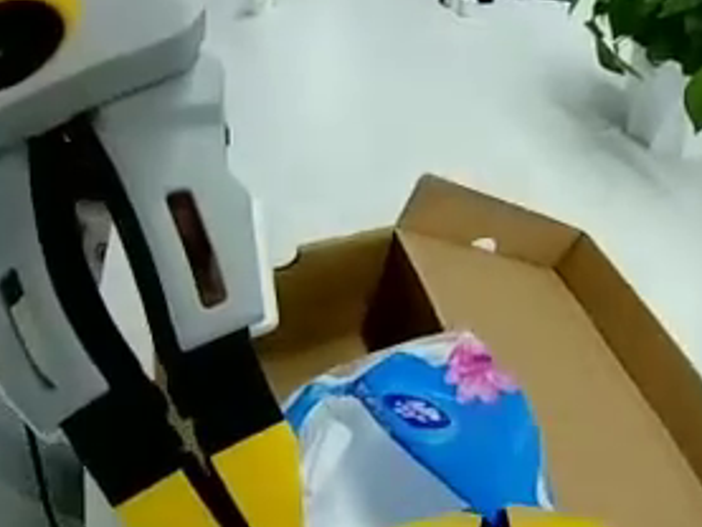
Compare the depth of pixel (351,404) and pixel (439,158). Which is farther?
A) pixel (439,158) B) pixel (351,404)
=> A
the camera and pixel (432,264) less than 70 cm apart?
A) No B) Yes
=> B
If I'm looking through this camera, how far away is pixel (252,198)?
A) 26.3 cm B) 56.8 cm C) 12.2 cm D) 5.7 cm
=> C
does the camera sit more than 32 cm from pixel (510,434)
A) Yes B) No
=> B
